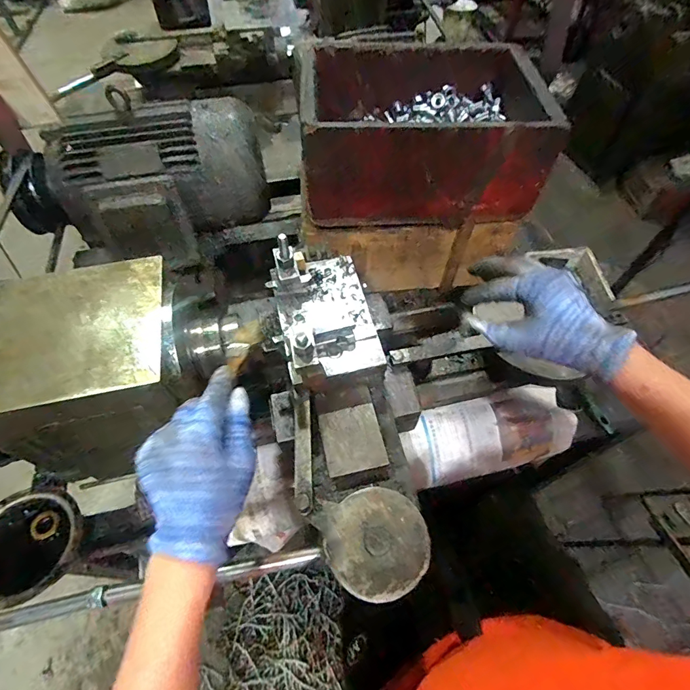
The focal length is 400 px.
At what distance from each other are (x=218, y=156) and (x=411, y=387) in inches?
17.29

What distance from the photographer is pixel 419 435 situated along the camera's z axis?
589 millimetres

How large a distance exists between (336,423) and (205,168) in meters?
0.42

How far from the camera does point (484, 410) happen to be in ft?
1.97

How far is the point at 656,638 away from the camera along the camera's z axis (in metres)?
1.09

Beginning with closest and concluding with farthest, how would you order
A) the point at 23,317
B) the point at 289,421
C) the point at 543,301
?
the point at 543,301 → the point at 23,317 → the point at 289,421

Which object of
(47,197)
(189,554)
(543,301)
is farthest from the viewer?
(47,197)

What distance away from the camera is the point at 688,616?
42.46 inches

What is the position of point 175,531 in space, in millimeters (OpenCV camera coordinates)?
(-116, 128, 276)

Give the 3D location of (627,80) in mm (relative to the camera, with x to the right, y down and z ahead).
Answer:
(1274, -1194, 1820)

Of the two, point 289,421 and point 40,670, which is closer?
point 289,421

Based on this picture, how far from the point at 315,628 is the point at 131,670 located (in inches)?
37.11

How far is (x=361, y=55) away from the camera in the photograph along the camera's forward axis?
645 millimetres

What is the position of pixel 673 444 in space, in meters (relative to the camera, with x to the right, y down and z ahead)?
(0.290, 0.088, 0.357)

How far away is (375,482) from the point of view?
0.45 m

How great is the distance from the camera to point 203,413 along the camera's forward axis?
0.30 metres

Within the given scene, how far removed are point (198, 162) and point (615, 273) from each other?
6.028 ft

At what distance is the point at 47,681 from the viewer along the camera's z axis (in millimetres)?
1042

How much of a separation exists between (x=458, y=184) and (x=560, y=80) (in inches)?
89.68

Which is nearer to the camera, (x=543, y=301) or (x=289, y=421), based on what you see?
(x=543, y=301)

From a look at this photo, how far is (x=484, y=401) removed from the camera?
0.60m

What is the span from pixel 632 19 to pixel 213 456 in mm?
2344

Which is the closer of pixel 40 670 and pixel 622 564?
pixel 40 670
